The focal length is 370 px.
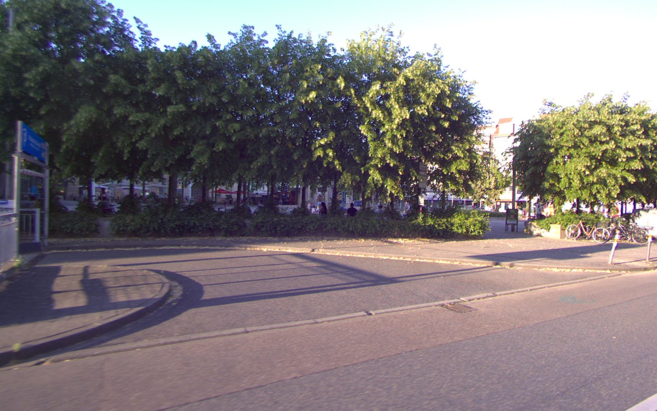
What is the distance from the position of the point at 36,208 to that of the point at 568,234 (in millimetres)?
21880

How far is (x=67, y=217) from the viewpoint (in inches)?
485

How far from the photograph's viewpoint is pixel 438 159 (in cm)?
1543

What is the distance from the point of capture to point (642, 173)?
19.3 meters

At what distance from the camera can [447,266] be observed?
9.05 metres

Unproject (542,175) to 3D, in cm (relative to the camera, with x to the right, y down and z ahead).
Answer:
(1064, -141, 1799)

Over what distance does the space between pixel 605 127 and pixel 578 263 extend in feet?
40.4

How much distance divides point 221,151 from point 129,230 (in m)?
4.14

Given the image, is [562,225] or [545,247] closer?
[545,247]

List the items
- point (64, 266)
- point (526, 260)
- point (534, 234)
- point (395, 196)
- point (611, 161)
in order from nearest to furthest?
point (64, 266), point (526, 260), point (395, 196), point (534, 234), point (611, 161)

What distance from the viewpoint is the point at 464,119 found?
15144 millimetres

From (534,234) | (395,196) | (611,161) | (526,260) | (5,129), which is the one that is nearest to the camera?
(526,260)

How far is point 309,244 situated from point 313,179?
3.56 m

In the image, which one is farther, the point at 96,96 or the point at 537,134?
the point at 537,134

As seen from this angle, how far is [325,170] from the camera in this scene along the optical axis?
49.4ft

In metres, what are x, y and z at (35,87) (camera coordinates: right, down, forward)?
(-8.42, -3.25, 10.65)

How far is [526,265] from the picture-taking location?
30.7 ft

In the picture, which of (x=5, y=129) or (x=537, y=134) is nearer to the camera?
(x=5, y=129)

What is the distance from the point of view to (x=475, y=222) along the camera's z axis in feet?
51.5

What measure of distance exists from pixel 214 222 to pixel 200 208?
98cm

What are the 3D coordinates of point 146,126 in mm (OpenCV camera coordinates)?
(-5614, -2354, 11424)

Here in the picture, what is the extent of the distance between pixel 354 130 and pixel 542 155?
1078cm

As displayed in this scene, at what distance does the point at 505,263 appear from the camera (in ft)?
31.5
